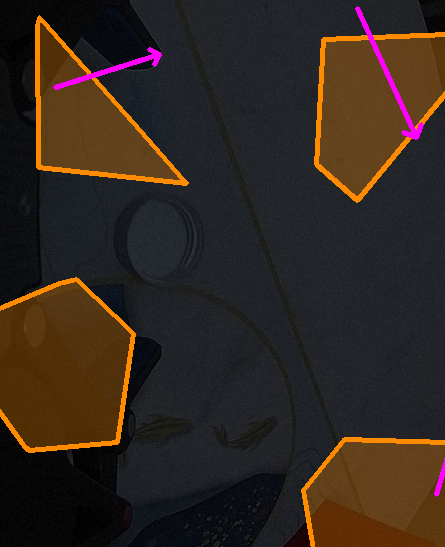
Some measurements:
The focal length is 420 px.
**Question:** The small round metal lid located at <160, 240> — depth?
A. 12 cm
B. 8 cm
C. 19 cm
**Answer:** C

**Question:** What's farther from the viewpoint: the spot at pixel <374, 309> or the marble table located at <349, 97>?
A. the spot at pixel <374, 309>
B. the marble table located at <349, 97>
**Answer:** A

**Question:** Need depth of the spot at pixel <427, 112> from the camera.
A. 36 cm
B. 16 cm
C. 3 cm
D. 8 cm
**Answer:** A

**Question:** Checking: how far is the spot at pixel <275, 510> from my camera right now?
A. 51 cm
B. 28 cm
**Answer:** B

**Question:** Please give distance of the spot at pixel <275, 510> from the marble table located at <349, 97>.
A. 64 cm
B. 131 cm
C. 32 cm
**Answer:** C

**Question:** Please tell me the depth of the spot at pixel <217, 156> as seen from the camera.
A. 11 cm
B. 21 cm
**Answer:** B

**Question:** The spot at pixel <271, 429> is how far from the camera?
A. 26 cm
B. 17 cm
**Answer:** A

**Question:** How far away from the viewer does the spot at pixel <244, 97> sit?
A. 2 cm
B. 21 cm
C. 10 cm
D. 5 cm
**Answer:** B

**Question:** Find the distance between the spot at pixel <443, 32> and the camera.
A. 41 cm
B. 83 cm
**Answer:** B

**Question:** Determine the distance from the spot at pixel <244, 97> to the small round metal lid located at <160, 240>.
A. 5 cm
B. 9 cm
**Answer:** B

